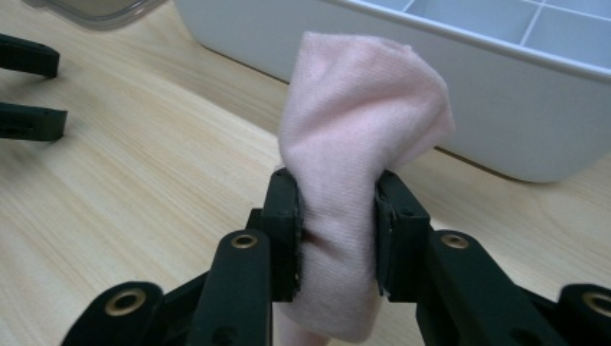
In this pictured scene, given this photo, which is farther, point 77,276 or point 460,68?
point 77,276

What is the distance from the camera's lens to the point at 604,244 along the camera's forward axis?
0.16m

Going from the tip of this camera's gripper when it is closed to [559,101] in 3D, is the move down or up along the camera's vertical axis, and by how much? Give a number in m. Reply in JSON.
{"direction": "up", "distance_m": 0.035}

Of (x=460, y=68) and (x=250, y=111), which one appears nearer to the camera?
(x=460, y=68)

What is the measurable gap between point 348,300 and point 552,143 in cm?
12.9

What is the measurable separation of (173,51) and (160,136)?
92 mm

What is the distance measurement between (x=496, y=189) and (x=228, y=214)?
15.3 centimetres

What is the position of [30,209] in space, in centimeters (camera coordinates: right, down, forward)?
(-16.6, 2.3, 18.9)

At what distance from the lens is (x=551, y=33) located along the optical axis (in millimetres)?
172

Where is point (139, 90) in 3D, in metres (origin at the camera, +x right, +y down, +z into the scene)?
(-0.127, -0.063, 0.239)

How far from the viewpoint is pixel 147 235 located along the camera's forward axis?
0.17 metres

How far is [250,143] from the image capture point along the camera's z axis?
0.20 metres

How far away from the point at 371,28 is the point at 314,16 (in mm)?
32

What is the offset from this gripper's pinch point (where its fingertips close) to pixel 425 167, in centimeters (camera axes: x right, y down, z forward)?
(6.3, -0.9, 7.5)

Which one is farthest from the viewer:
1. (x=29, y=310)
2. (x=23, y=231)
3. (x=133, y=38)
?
(x=133, y=38)

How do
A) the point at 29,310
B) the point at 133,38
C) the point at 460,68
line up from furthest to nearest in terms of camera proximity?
1. the point at 133,38
2. the point at 29,310
3. the point at 460,68

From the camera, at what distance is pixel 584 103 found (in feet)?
0.39

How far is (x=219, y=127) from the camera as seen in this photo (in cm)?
21.4

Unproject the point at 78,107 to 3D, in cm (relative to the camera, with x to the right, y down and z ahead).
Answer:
(-17.1, -4.9, 23.4)

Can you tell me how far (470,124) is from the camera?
0.523 ft

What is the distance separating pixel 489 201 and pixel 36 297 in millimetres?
246

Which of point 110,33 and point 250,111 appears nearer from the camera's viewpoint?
point 250,111

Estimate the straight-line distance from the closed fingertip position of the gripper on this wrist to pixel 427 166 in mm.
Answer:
99

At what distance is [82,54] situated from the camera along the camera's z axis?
27.0 cm

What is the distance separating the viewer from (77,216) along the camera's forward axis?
0.18 metres

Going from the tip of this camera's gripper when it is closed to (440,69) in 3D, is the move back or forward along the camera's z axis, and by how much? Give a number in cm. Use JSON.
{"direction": "forward", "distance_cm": 3.0}
